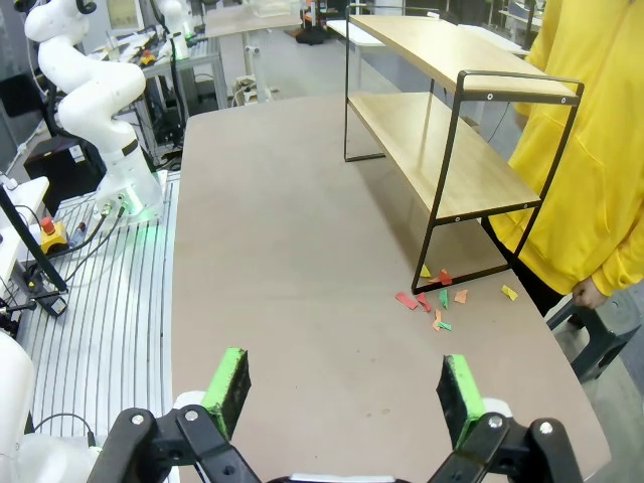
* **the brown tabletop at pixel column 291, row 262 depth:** 62.8 centimeters
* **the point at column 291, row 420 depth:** 44.0 centimeters
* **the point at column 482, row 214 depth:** 47.1 centimeters
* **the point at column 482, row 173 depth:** 52.9 centimeters
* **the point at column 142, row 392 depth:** 59.6 centimeters
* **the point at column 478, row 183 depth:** 50.9 centimeters
